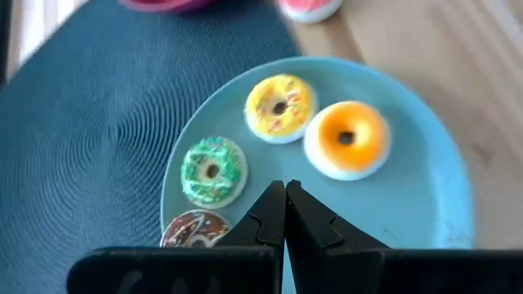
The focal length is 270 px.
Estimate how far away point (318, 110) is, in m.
0.179
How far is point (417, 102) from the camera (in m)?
0.158
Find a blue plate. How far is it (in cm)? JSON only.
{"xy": [407, 204], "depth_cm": 15.6}
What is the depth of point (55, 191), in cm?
26.2
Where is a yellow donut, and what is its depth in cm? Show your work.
Location: (280, 107)
Edge pixels: (262, 138), (297, 78)
Size in the image = √((297 - 262)² + (138 - 78)²) = 69 px
Actual size ≈ 4.7 cm
Depth = focal length · actual size / size in the image = 270 · 4.7 / 69 = 18.4 cm
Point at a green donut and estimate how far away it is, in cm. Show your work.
Location: (215, 163)
Edge pixels: (214, 137), (214, 208)
Size in the image = 208 - 137 = 71 px
Actual size ≈ 5.0 cm
Depth = focal length · actual size / size in the image = 270 · 5.0 / 71 = 19.0 cm
